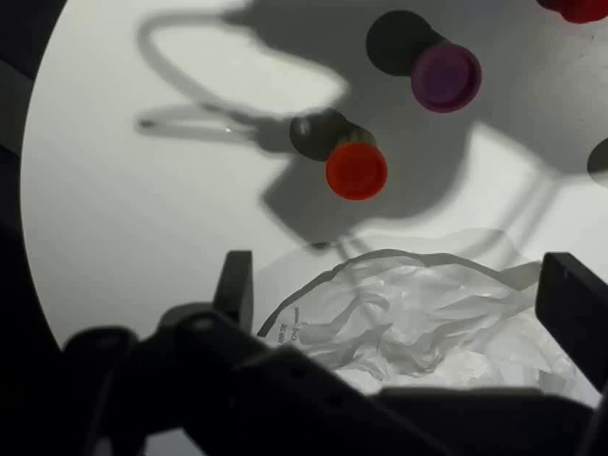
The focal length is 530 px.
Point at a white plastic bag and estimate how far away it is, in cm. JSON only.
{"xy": [399, 319], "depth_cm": 55.5}
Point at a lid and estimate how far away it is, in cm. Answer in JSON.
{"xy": [357, 168], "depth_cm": 44.9}
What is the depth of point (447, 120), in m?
0.467
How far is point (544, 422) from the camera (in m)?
0.089
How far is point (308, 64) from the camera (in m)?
0.458
